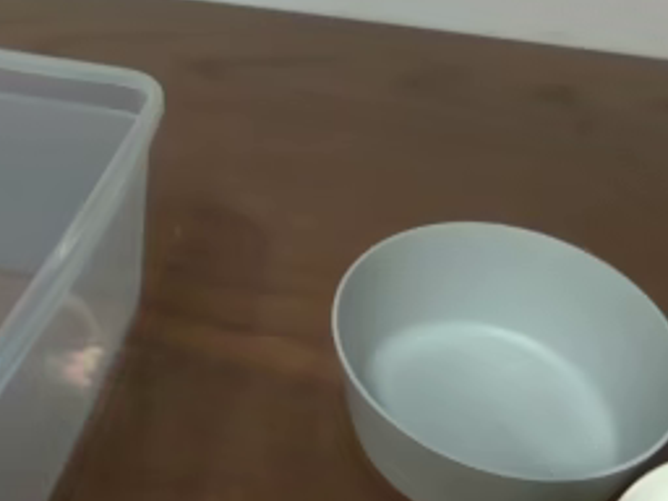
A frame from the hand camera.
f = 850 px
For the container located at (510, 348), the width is 11.6 cm.
